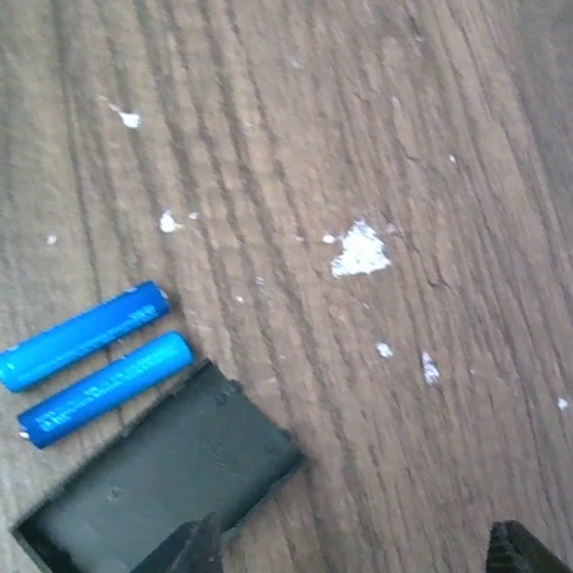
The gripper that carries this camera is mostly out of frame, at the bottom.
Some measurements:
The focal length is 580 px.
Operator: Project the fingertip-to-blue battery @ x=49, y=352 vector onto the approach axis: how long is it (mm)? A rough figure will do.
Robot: Still 54mm.
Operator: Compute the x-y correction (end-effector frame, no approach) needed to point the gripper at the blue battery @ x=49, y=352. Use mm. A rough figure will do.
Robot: Needs 81mm to the left and 11mm up to point at the blue battery @ x=49, y=352.
